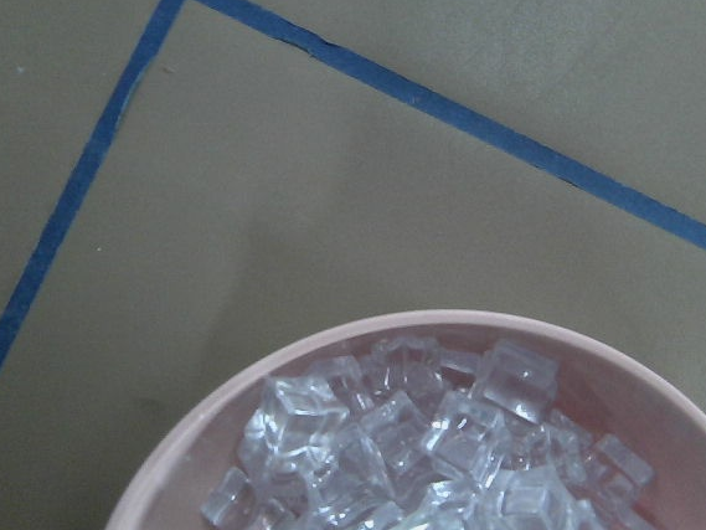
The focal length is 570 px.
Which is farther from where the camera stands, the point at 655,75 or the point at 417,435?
the point at 655,75

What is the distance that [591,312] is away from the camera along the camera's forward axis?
0.828ft

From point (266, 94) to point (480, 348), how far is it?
5.69 inches

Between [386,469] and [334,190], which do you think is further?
[334,190]

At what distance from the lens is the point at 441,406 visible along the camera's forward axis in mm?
189

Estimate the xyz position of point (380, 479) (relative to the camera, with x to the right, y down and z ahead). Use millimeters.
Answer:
(9, 72, 190)

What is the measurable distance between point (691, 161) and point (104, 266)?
264 mm

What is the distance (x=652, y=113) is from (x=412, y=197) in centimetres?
11.3

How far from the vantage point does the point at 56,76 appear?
0.838 feet

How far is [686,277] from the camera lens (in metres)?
0.252

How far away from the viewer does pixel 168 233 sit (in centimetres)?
25.5

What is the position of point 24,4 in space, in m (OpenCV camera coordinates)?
(-0.144, -0.114, 0.255)

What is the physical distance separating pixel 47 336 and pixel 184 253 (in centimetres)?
7.0

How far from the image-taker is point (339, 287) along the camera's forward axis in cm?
25.3

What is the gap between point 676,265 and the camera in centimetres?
25.2

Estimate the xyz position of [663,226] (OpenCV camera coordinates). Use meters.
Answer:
(0.138, -0.017, 0.252)

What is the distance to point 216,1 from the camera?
0.834 ft

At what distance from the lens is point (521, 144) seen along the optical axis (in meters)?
0.252

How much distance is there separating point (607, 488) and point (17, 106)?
28.5 centimetres

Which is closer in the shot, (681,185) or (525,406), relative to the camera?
(525,406)

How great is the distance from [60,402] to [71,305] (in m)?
0.043
